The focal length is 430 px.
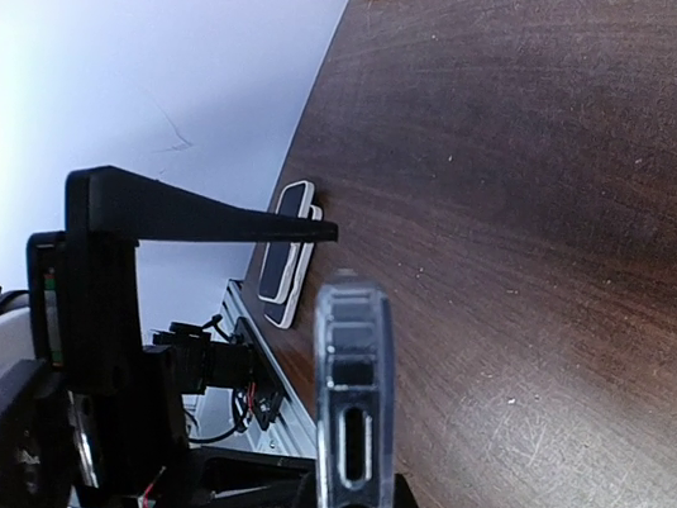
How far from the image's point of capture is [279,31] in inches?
24.94

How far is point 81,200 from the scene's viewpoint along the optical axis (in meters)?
0.111

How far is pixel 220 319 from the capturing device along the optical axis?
70.7 centimetres

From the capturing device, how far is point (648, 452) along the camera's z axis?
15.7 cm

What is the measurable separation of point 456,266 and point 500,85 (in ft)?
0.481

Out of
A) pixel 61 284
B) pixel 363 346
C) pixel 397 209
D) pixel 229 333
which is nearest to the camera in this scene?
pixel 363 346

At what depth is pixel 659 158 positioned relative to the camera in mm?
184

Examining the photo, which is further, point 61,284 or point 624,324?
point 624,324

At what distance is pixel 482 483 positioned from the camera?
237 mm

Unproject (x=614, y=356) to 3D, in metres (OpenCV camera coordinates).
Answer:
(0.145, 0.053, 0.189)

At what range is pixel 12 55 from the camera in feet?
1.536

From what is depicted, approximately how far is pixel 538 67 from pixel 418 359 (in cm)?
23.7

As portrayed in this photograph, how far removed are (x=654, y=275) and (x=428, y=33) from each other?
333mm

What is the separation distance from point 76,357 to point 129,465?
0.052 m

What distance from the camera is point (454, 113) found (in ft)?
1.121

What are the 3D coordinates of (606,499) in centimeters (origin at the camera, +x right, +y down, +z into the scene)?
(13.9, 12.7, 16.7)

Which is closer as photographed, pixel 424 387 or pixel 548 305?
pixel 548 305

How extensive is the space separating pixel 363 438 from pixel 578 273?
0.213 metres

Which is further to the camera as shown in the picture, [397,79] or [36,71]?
[36,71]

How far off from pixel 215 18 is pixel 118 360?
0.622m

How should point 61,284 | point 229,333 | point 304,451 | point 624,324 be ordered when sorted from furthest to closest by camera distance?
point 229,333 → point 304,451 → point 624,324 → point 61,284

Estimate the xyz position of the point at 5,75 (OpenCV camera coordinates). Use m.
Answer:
(-0.501, -0.270, 0.473)

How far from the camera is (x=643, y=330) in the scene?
0.582ft
